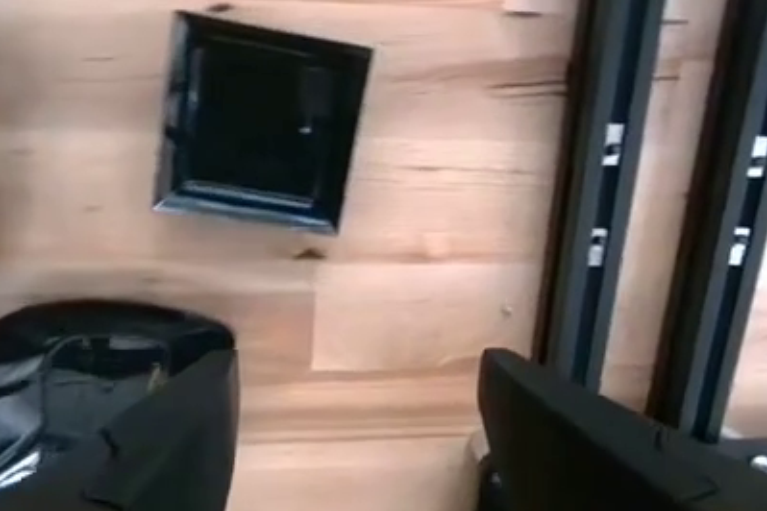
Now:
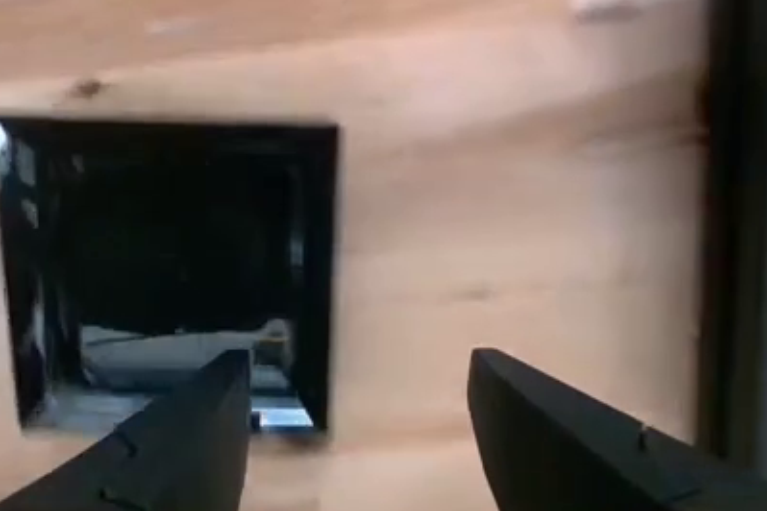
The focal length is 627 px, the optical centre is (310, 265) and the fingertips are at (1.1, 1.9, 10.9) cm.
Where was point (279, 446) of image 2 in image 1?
[299, 251]
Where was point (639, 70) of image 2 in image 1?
[535, 50]
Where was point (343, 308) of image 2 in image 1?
[355, 166]
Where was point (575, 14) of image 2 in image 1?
[505, 12]
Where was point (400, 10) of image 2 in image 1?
out of view
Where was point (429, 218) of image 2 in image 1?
[409, 117]
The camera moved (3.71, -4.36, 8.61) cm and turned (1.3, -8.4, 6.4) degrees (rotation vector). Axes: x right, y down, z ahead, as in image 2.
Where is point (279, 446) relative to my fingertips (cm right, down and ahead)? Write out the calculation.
Same point in image 1: (299, 251)
Lens distortion: small
Without the rotation = (299, 251) rotated by (-1.3, 8.4, -6.4) degrees = (390, 261)
Shift in y = 261 - 446 = -185 px
Pixels from centre = 261 - 265 = -4 px
Depth = (focal length × move down - pixels from centre × move ahead) / shift = (627 × (-4.36) - (-4) × 8.61) / (-185) = (-2733.72 - (-34.44)) / (-185) = -2699.28 / (-185) = 14.6 cm
Right of the camera = (x - centre x) × depth / focal length = (279 - 310) × 14.6 / 627 = -0.7 cm
Down from the camera = (y - centre y) × depth / focal length = (446 - 265) × 14.6 / 627 = 4.2 cm
Offset = (right, down, depth) - fingertips = (-0.7, 4.2, 14.6) - (1.1, 1.9, 10.9) = (-1.8, 2.3, 3.7) cm
Between the fingers? no
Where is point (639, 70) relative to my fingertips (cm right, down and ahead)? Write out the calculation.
Same point in image 1: (535, 50)
Lens distortion: small
Without the rotation = (535, 50) rotated by (-1.3, 8.4, -6.4) degrees = (616, 22)
Shift in y = 22 - 70 = -48 px
Pixels from centre = 22 - 265 = -243 px
Depth = (focal length × move down - pixels from centre × move ahead) / shift = (627 × (-4.36) - (-243) × 8.61) / (-48) = (-2733.72 - (-2092.23)) / (-48) = -641.49 / (-48) = 13.4 cm
Right of the camera = (x - centre x) × depth / focal length = (639 - 310) × 13.4 / 627 = 7.0 cm
Down from the camera = (y - centre y) × depth / focal length = (70 - 265) × 13.4 / 627 = -4.2 cm
Offset = (right, down, depth) - fingertips = (7.0, -4.2, 13.4) - (1.1, 1.9, 10.9) = (5.9, -6.1, 2.5) cm
Between the fingers? no
